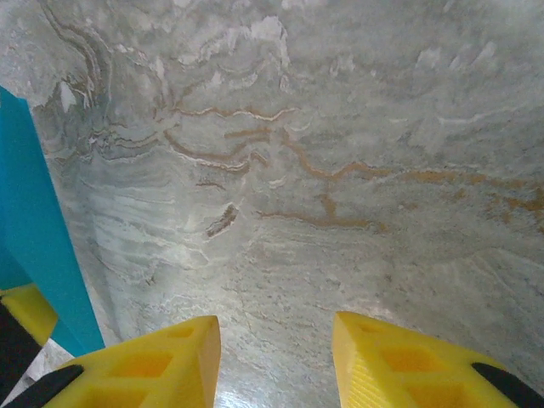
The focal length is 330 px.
pixel x=164, y=167 camera depth:
15.6 cm
pixel x=54, y=175 camera range:
25.3 cm
pixel x=489, y=91 range from camera:
7.2 cm
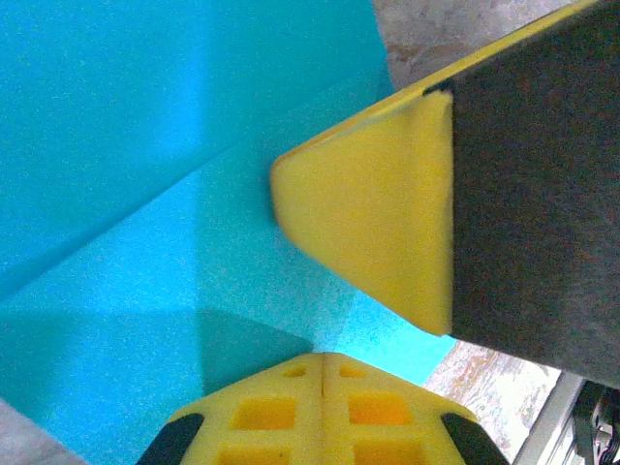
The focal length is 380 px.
pixel x=205, y=18 camera depth:
6.5 cm
the paper at x=145, y=194 camera range:
6.4 cm
pixel x=336, y=127 range from camera:
7.5 cm
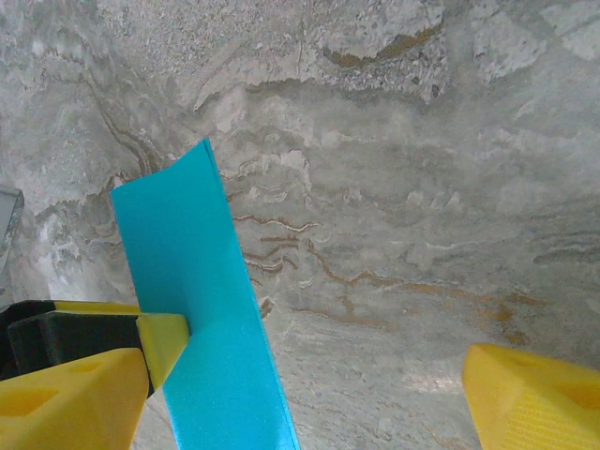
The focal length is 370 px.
the paper at x=202, y=309 camera depth:
19.3 cm
pixel x=229, y=351 camera range:
18.6 cm
pixel x=506, y=162 range from camera:
9.2 cm
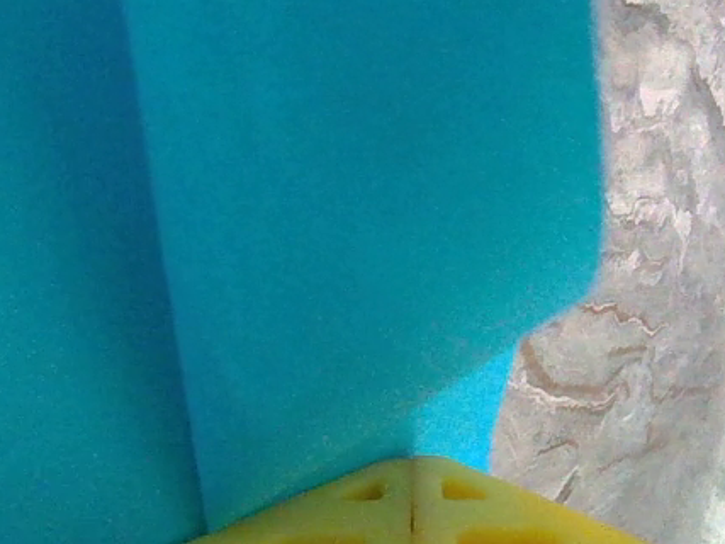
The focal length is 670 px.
the paper plane at x=357, y=143 camera depth:
7.1 cm
the table at x=696, y=262 camera range:
17.1 cm
pixel x=386, y=276 range from camera:
7.9 cm
